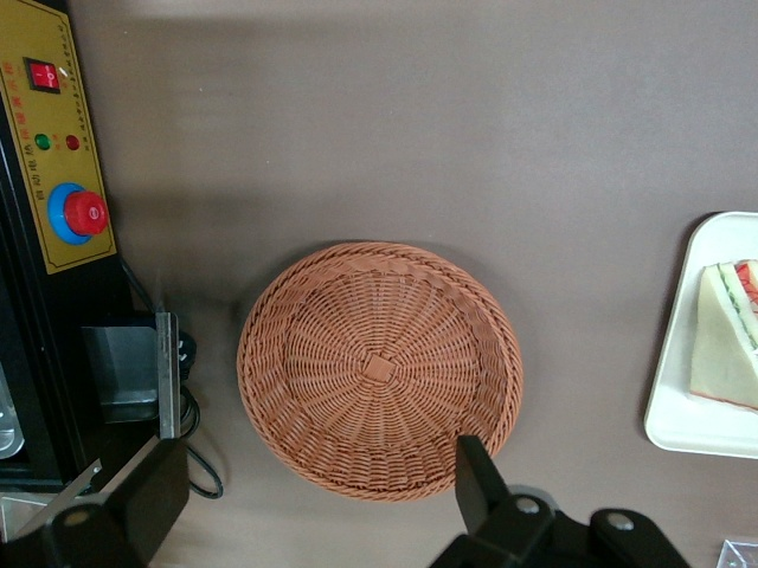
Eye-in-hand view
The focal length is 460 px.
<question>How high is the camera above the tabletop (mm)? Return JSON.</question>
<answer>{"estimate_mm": 476}</answer>
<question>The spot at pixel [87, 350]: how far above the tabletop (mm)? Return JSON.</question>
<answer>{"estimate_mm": 84}</answer>
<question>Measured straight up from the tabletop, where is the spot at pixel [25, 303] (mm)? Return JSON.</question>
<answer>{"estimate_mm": 134}</answer>
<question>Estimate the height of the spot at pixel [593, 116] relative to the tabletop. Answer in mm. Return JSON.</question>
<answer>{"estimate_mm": 0}</answer>
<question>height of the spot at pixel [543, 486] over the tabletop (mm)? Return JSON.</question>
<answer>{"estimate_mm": 0}</answer>
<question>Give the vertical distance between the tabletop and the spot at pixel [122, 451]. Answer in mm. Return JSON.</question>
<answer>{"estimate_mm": 74}</answer>
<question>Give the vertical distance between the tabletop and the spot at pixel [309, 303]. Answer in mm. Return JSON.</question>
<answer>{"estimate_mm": 15}</answer>
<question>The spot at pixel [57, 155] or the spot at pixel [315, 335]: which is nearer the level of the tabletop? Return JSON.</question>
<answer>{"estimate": "spot at pixel [315, 335]"}</answer>
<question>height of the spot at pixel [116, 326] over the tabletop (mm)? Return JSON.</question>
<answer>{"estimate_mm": 72}</answer>
